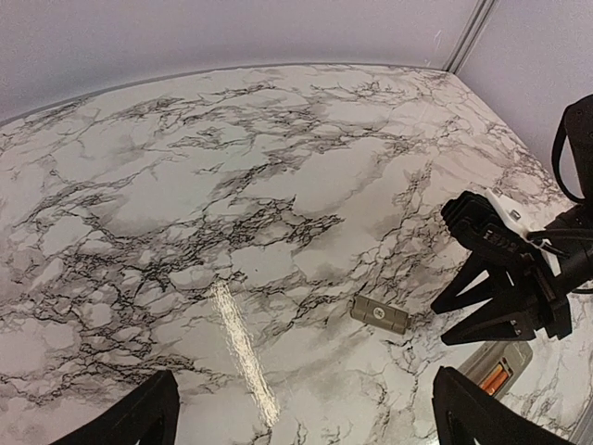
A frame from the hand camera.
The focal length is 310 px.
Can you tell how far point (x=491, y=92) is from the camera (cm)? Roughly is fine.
approx. 65 cm
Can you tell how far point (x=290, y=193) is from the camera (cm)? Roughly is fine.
approx. 34 cm
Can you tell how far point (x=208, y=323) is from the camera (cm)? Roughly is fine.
approx. 24 cm
